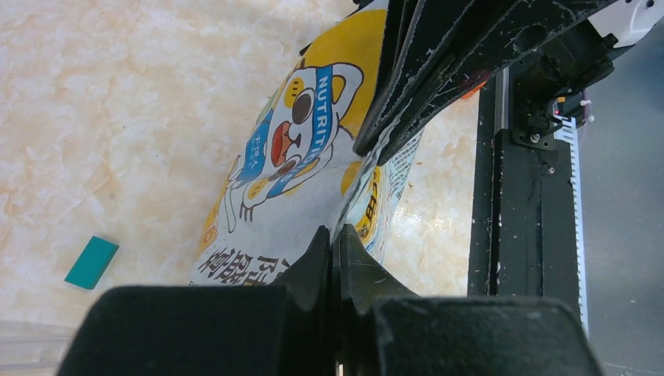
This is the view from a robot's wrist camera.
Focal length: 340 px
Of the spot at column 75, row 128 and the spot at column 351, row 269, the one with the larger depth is the spot at column 75, row 128.
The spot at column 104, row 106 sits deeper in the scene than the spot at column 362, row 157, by 10 inches.
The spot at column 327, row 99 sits 9 inches from the camera.
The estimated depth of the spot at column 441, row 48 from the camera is 4 inches.
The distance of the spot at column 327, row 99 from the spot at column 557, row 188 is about 17 inches.
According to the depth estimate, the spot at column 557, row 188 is 19 inches from the camera.
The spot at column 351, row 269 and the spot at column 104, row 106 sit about 18 inches from each other.
